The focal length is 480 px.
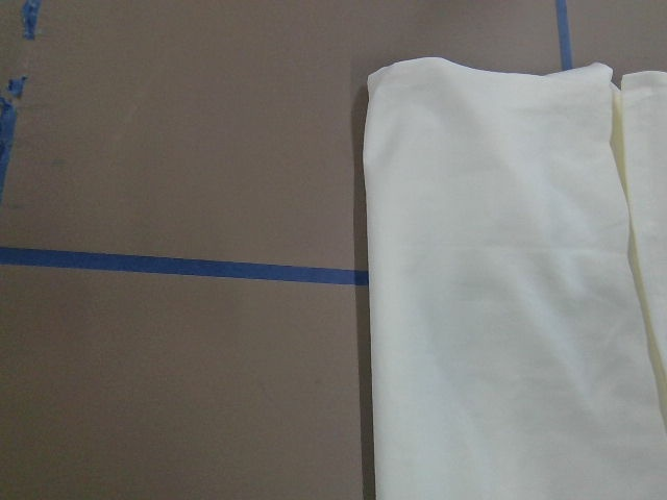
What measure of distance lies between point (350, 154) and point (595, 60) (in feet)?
0.767

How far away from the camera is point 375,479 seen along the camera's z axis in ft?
0.953

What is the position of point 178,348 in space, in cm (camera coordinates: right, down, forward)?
(-9.2, 5.7, 28.7)

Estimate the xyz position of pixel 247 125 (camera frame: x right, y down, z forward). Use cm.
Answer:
(-5.8, -8.6, 32.6)

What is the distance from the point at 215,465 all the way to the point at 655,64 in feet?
1.527

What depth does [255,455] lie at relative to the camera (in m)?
0.282

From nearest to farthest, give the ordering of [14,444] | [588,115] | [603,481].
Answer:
[14,444]
[603,481]
[588,115]

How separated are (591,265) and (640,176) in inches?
3.74

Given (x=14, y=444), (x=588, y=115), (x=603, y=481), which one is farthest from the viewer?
(x=588, y=115)

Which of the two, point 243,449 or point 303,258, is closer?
point 243,449

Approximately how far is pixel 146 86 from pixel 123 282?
130mm

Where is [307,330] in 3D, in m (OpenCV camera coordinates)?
(-0.016, 0.049, 0.304)

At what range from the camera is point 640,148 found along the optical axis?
38.7 cm

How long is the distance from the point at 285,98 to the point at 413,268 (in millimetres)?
146

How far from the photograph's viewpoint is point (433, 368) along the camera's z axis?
307mm

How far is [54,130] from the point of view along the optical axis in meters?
0.301

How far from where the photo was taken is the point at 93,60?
0.316 meters

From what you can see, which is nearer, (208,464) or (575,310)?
(208,464)

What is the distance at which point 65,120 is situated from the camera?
30.4 centimetres

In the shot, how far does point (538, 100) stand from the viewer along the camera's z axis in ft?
1.191

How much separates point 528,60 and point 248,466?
1.188 feet

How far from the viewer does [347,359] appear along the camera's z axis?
30.5cm

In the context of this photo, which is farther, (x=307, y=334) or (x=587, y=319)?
(x=587, y=319)
